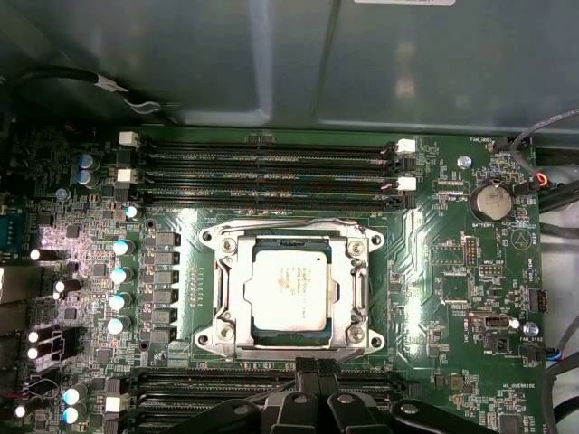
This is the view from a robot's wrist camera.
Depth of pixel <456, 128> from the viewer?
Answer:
Approx. 203 mm
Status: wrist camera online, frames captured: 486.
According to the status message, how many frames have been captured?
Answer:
The status message reports that 486 frames have been captured.
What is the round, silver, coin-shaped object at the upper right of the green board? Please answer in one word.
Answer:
Battery
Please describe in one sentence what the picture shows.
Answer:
The picture shows a green computer motherboard inside a grey metal case, with a processor seated in a metal frame at the centre, memory slots above and below it, and a black gripper at the bottom edge.
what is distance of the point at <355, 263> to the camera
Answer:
Approx. 194 mm
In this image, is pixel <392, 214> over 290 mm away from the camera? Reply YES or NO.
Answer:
NO
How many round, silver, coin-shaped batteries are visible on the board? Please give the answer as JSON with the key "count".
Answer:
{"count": 1}
